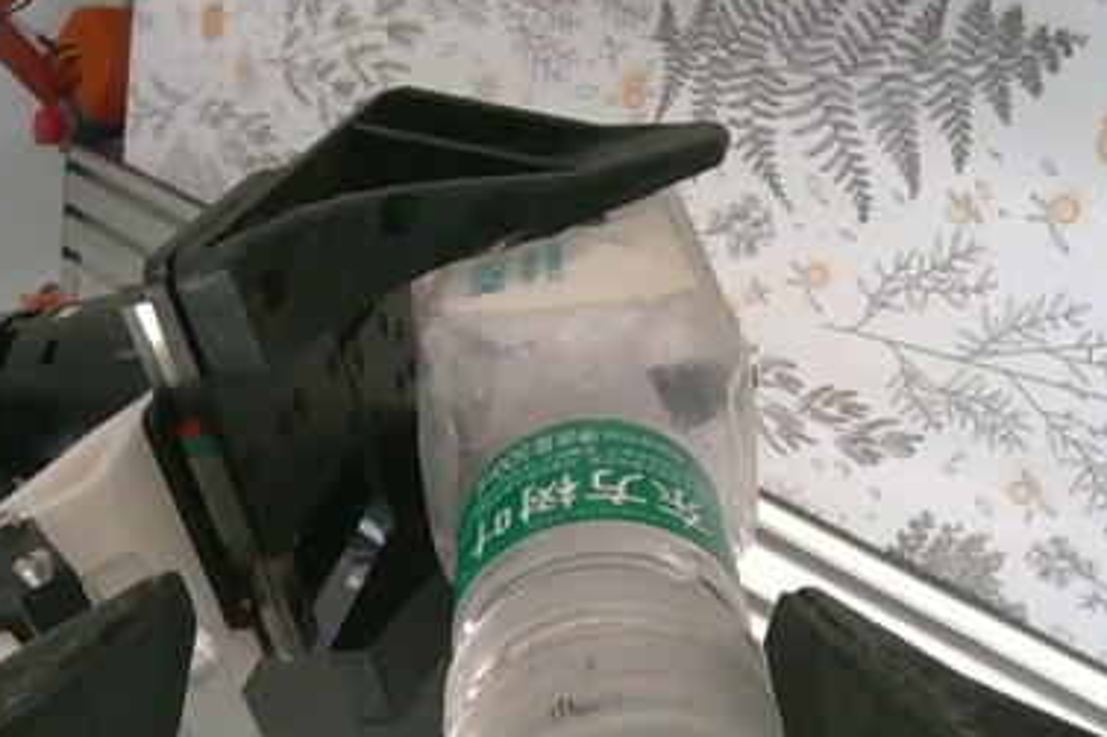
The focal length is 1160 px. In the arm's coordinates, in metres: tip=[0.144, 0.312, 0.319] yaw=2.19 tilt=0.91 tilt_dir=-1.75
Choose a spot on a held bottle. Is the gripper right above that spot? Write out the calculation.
Held bottle: at (585, 547)
Spot straight below the gripper: (473, 601)
Error right in the image ≈ 0.013 m
Error up in the image ≈ 0.009 m
Image right, in the arm's axes = (cos(yaw), sin(yaw)) = (cos(2.19), sin(2.19)) = (-0.580, 0.814)
Image up, in the arm's axes = (-sin(yaw), cos(yaw)) = (-0.814, -0.580)
Move = error right · image right + error up · image up = 0.013 · (-0.580, 0.814) + 0.009 · (-0.814, -0.580) = (-0.015, 0.005) m
Goal = tip + move = (0.144, 0.312) + (-0.015, 0.005) = (0.129, 0.317) m
Distance to move = √((-0.015)² + 0.005²) = 0.016 m
Lined up (within 0.02 m)? 0.016 < 0.02, so yes
